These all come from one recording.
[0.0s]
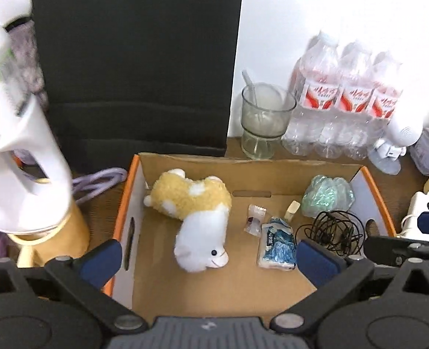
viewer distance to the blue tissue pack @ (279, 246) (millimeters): 322
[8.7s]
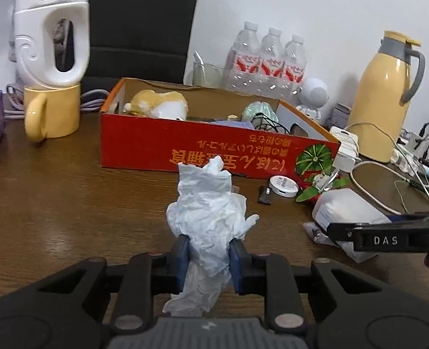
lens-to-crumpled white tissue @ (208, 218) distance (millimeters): 145
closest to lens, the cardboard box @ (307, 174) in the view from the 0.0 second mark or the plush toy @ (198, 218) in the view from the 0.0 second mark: plush toy
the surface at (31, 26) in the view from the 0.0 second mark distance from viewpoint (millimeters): 269
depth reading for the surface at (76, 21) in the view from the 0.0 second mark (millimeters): 251
